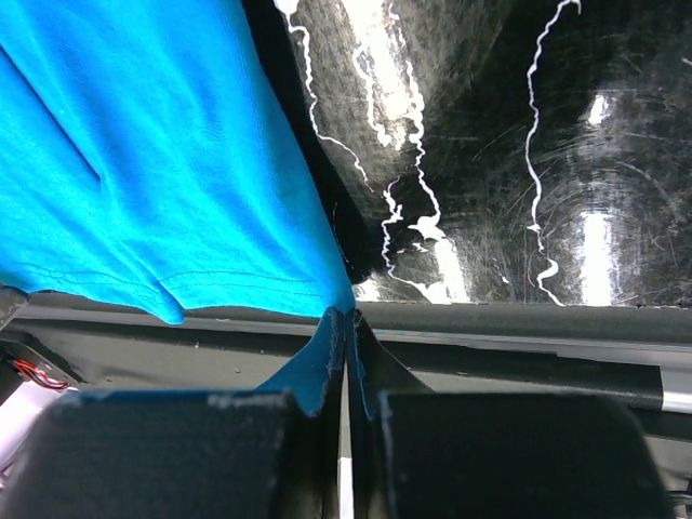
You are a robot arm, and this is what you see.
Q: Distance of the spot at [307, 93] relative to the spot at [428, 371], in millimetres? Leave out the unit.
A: 124
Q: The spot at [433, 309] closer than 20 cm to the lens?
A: Yes
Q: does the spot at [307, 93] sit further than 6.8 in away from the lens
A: No
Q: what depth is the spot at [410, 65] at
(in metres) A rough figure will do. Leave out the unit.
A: 0.09
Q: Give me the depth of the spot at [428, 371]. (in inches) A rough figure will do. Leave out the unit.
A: 7
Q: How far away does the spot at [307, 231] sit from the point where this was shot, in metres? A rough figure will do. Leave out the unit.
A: 0.13
